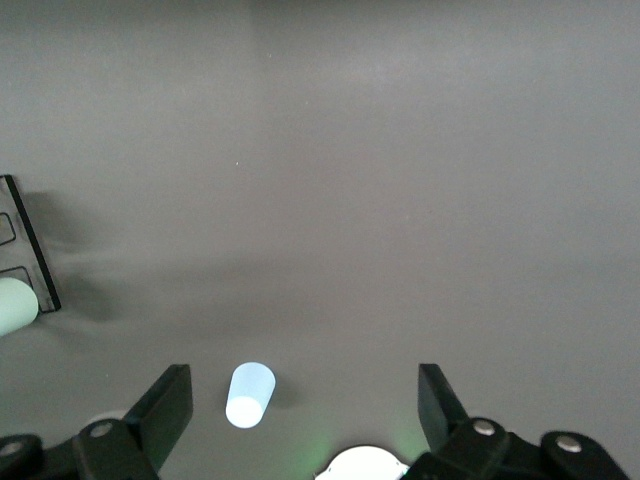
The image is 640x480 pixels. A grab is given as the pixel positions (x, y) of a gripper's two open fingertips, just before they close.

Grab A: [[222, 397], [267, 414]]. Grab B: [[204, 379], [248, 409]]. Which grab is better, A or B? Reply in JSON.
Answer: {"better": "A", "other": "finger_hits_object"}

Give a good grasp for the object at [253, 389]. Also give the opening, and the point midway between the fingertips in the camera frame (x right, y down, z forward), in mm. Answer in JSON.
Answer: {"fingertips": [[223, 392], [272, 405]], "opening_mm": 81, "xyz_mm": [-120, 253, 618]}

